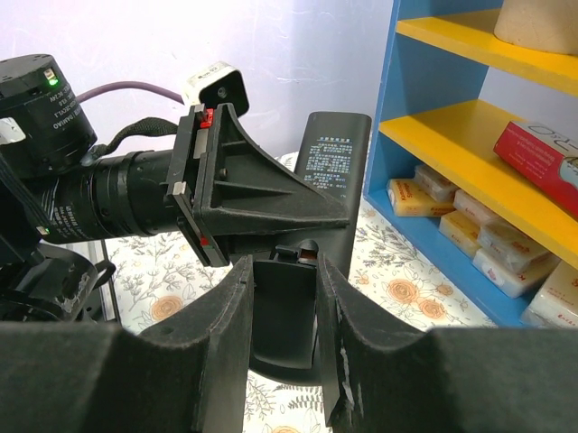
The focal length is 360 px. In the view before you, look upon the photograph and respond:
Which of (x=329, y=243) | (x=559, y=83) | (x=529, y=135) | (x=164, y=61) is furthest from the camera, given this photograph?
(x=164, y=61)

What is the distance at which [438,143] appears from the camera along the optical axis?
0.46 metres

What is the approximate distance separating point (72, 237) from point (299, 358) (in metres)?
0.18

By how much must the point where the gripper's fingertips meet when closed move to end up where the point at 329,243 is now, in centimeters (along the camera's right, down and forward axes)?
(2.3, -0.7, 4.8)

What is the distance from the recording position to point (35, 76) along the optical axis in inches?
7.27

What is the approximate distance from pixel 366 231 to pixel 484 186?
0.19 metres

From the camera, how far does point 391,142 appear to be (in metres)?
0.54

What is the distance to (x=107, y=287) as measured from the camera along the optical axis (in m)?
0.47

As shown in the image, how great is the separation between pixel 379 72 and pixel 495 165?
41.6 centimetres

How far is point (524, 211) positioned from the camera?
0.36 meters

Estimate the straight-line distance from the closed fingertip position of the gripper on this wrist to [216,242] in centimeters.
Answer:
7.4

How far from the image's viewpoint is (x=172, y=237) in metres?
0.54

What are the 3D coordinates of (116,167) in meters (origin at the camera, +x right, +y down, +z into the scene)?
(-0.111, -0.034, 0.227)

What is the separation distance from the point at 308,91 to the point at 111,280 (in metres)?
0.49

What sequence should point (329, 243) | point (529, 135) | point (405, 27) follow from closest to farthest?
point (329, 243) < point (529, 135) < point (405, 27)

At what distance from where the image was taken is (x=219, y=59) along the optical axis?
0.58m

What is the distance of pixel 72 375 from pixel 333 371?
0.06 m

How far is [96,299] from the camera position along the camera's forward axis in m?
0.45

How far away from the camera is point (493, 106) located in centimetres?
54.8

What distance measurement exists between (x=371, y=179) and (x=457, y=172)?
18.0 centimetres

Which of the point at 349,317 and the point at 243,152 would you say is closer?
the point at 349,317

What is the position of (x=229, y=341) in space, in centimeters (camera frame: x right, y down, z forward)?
(-1.3, 2.6, 7.7)

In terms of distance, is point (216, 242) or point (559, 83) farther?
point (559, 83)

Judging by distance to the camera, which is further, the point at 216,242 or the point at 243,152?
the point at 243,152

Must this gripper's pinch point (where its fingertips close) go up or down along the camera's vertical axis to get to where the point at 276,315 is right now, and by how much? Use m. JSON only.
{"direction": "down", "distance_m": 0.023}

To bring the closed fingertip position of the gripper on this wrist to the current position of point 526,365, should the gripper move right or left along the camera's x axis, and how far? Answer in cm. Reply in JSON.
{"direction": "right", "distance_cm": 2.3}

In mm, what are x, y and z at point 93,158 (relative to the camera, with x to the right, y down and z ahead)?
(-126, -40, 227)
